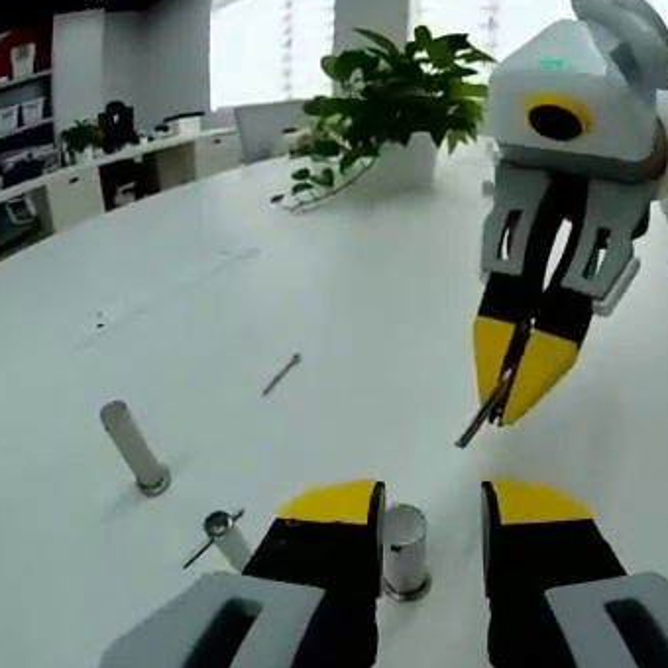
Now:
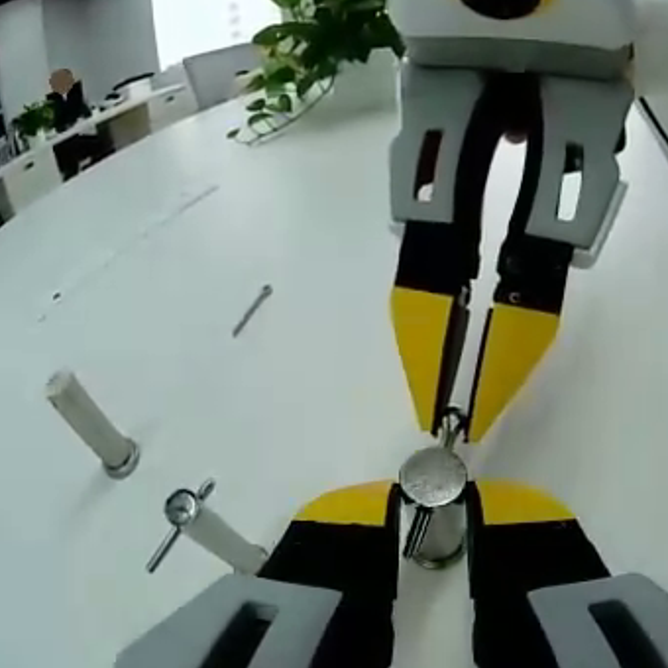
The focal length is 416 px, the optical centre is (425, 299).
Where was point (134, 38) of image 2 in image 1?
[189, 73]
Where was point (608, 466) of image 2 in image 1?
hidden
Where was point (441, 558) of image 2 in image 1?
[409, 592]
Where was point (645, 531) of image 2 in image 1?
hidden
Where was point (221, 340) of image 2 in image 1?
[253, 395]
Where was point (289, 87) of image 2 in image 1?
[333, 161]
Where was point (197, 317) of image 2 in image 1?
[234, 370]
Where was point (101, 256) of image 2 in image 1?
[145, 295]
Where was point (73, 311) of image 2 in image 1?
[116, 342]
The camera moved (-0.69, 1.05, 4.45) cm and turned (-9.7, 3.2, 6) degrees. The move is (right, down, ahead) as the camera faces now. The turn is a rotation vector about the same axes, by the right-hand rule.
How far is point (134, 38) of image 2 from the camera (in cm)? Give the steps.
Same point in image 1: (189, 73)
Lens distortion: too large to triangulate
Depth by eye ≈ 286.7 cm
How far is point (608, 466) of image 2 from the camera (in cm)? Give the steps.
Same point in image 1: hidden, so can't triangulate
Depth by eye ≈ 17.4 cm
